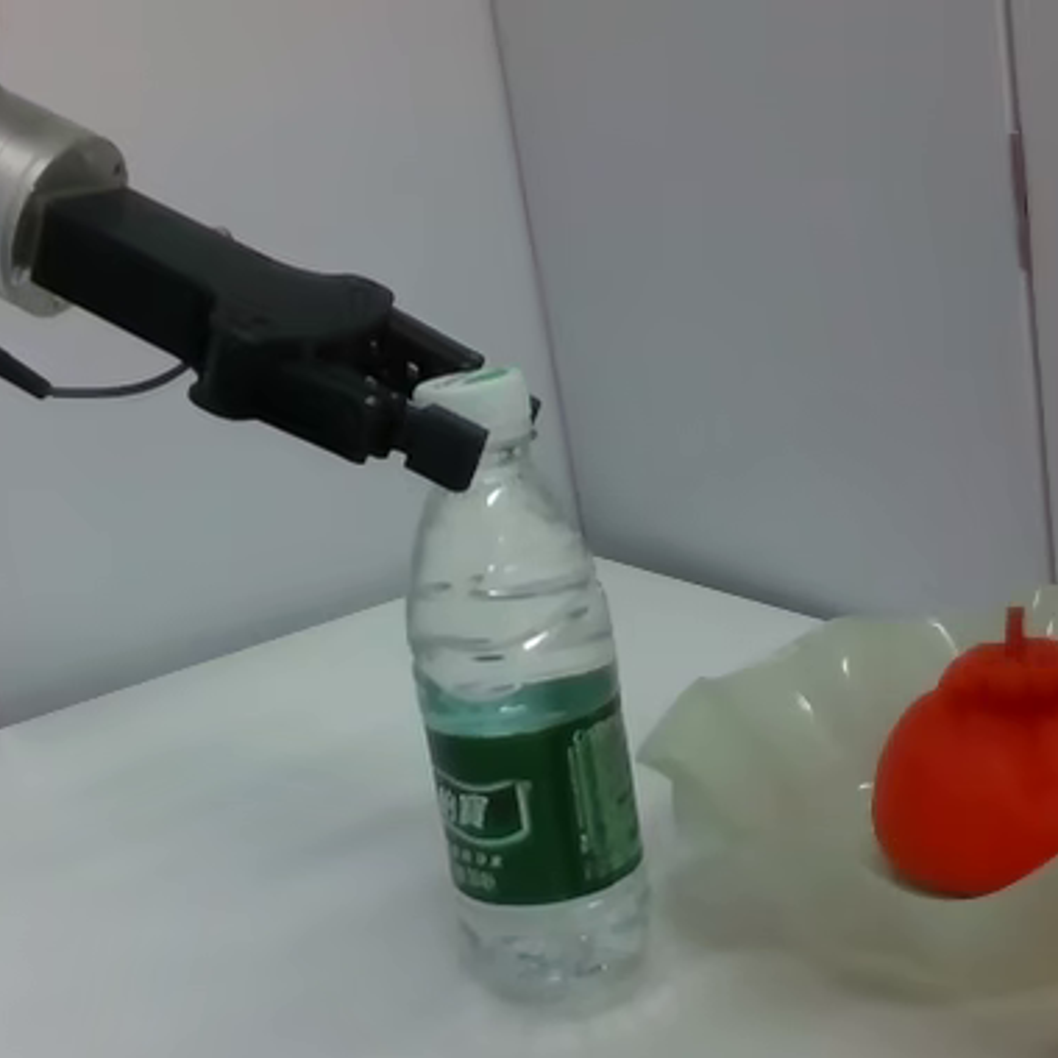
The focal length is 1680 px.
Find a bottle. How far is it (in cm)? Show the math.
Pixel: (510, 627)
Endpoints: (467, 375), (572, 1001)
Span in pixels = √((572 − 467)² + (1001 − 375)²) = 635 px
True span ≈ 19.1 cm
Distance = focal length × true span / span in pixels = 1680 × 19.1 / 635 = 50.5 cm
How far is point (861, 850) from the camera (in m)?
0.553
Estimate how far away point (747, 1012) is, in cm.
49.3
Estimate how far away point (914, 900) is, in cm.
44.8
